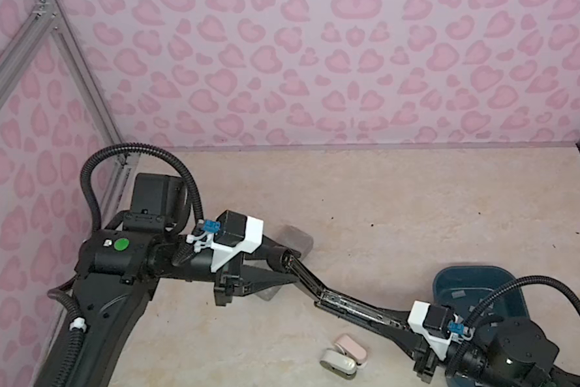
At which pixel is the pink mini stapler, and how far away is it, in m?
(349, 346), 0.877 m
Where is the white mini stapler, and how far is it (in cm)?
(335, 361), 86.4 cm
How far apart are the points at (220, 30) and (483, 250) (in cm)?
72.5
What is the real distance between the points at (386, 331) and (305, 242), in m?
0.37
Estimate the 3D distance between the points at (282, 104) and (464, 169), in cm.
47.0
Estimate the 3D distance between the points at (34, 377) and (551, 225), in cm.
109.6
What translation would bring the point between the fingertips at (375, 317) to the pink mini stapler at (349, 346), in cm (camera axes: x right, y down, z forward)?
-3.0, 9.8, 17.7
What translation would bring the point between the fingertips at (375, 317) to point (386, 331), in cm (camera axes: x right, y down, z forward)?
1.5, 1.8, -0.6
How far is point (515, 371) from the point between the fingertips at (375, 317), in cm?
19.8
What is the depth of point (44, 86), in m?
0.96
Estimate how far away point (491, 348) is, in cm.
60.0
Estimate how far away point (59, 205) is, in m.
1.03
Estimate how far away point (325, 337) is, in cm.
91.6
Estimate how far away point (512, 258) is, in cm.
102.7
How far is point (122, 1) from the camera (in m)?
0.97
